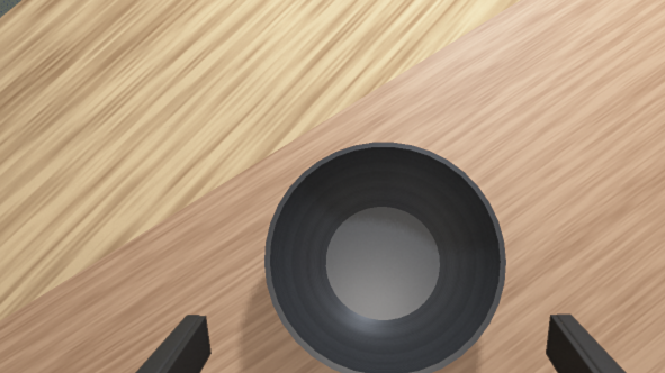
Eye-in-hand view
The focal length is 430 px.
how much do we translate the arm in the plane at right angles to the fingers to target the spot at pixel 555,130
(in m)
0.12 right; 0.04 up
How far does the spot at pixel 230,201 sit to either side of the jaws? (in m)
0.09 left
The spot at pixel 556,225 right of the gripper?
Yes.
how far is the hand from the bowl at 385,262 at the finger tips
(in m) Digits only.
0.12
